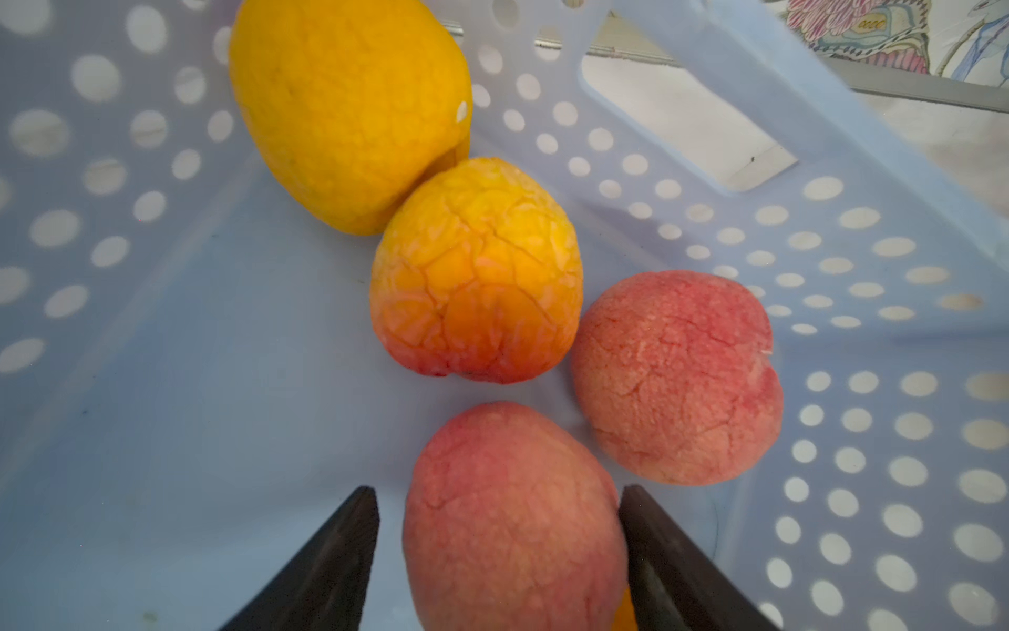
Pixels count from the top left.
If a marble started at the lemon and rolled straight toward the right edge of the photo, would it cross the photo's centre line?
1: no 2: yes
2
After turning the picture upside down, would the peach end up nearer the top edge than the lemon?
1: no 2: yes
2
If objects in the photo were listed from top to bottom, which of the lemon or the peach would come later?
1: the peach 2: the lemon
1
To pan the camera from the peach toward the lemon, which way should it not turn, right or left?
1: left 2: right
2
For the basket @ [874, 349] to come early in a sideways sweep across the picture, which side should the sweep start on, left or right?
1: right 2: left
1
